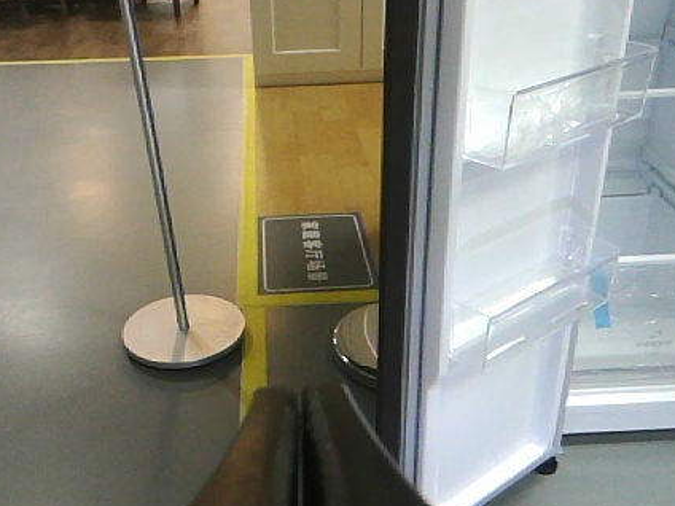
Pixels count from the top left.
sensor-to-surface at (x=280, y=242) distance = 217 cm
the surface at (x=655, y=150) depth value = 164 cm
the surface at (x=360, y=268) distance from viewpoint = 204 cm
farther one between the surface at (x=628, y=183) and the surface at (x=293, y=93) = the surface at (x=293, y=93)
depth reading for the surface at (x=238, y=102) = 330 cm
